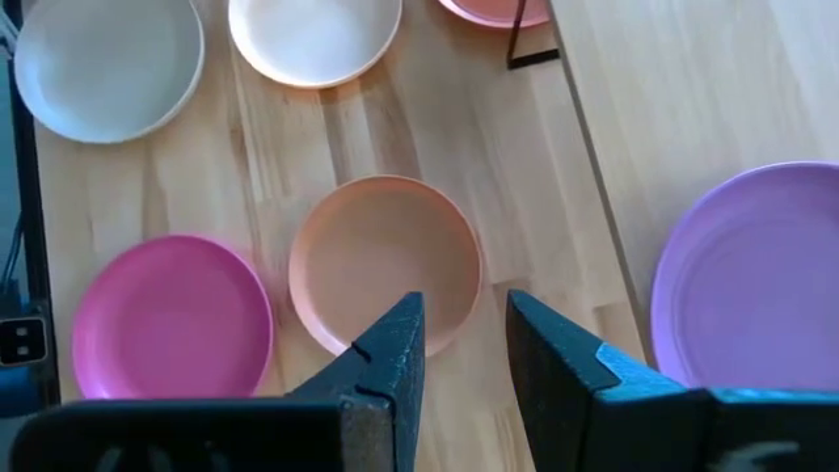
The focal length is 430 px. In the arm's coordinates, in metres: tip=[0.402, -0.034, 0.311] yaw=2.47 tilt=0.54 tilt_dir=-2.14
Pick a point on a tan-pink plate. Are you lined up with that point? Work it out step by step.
Tan-pink plate: pixel (382, 260)
Where the gripper would land: (458, 311)
Error right in the picture ≈ -0.076 m
Error up in the picture ≈ 0.052 m
Picture right, in the arm's axes = (cos(yaw), sin(yaw)) = (cos(2.47), sin(2.47)) = (-0.783, 0.622)
Picture up, in the arm's axes = (-sin(yaw), cos(yaw)) = (-0.622, -0.783)
Move = error right × picture right + error up × picture up = -0.076 × (-0.783, 0.622) + 0.052 × (-0.622, -0.783) = (0.027, -0.088) m
Target = tip + move = (0.402, -0.034) + (0.027, -0.088) = (0.429, -0.122) m
Distance to move = √(0.027² + (-0.088)²) = 0.092 m
Lined up (within 0.02 m)? 0.092 ≥ 0.02, so no
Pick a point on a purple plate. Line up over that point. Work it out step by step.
Purple plate: pixel (753, 274)
Where the gripper would land: (458, 311)
Error right in the picture ≈ 0.190 m
Error up in the picture ≈ 0.023 m
Picture right, in the arm's axes = (cos(yaw), sin(yaw)) = (cos(2.47), sin(2.47)) = (-0.783, 0.622)
Picture up, in the arm's axes = (-sin(yaw), cos(yaw)) = (-0.622, -0.783)
Move = error right × picture right + error up × picture up = 0.190 × (-0.783, 0.622) + 0.023 × (-0.622, -0.783) = (-0.163, 0.100) m
Target = tip + move = (0.402, -0.034) + (-0.163, 0.100) = (0.239, 0.066) m
Distance to move = √((-0.163)² + 0.100²) = 0.191 m
Lined up before the move (within 0.02 m)? 0.191 ≥ 0.02, so no
